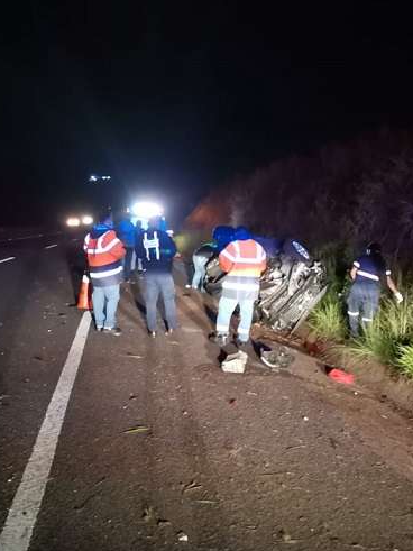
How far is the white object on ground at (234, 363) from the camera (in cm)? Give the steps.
Edges: (220, 362), (247, 362)
Actual size ≈ 31.2 cm
Size in pixels = 247 - 220 = 27 px
Focal length ≈ 440 px
Distance from the camera = focal length * actual size / size in pixels = 440 * 31.2 / 27 = 508.4 cm
